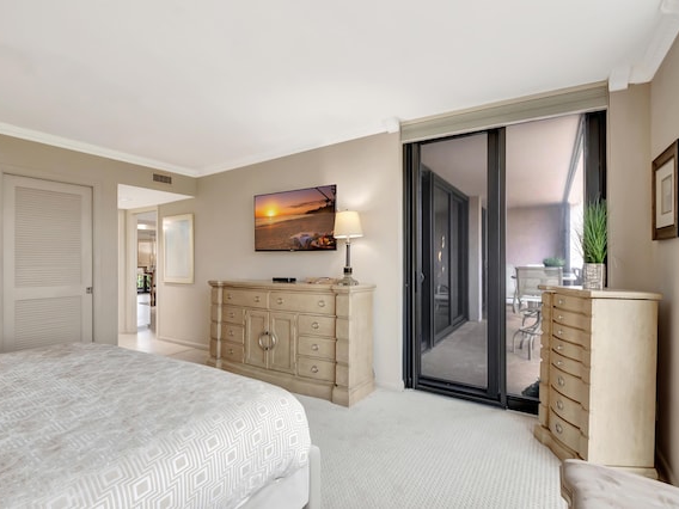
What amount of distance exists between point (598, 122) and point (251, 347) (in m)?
3.61

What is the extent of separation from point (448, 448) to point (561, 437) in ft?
2.25

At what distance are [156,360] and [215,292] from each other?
2.06 m

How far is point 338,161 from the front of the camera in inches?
146

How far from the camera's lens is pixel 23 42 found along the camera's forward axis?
80.0 inches

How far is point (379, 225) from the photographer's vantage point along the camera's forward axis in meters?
3.47

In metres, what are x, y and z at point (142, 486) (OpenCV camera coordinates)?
(-0.55, 0.65, 0.97)

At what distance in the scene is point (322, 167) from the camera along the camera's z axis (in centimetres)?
384

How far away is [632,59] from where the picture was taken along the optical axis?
2.34m

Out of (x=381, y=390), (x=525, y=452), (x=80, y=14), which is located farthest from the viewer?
(x=381, y=390)

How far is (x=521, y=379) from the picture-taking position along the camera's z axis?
3257mm

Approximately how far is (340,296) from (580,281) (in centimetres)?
202

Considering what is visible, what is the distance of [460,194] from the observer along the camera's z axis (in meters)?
4.26

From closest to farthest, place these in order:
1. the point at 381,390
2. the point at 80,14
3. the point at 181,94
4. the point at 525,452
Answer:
1. the point at 80,14
2. the point at 525,452
3. the point at 181,94
4. the point at 381,390

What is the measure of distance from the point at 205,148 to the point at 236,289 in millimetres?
1702

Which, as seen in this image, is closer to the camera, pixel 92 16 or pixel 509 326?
pixel 92 16

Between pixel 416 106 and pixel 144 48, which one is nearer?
pixel 144 48

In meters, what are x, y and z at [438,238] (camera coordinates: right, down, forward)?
(1.11, -0.18, 4.02)

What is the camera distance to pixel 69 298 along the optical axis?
374 centimetres

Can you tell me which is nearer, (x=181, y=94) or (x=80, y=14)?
(x=80, y=14)

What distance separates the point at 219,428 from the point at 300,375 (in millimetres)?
2130

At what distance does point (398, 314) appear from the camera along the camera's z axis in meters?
3.36

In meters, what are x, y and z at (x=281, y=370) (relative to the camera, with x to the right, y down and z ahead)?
(-0.57, 1.14, 3.42)
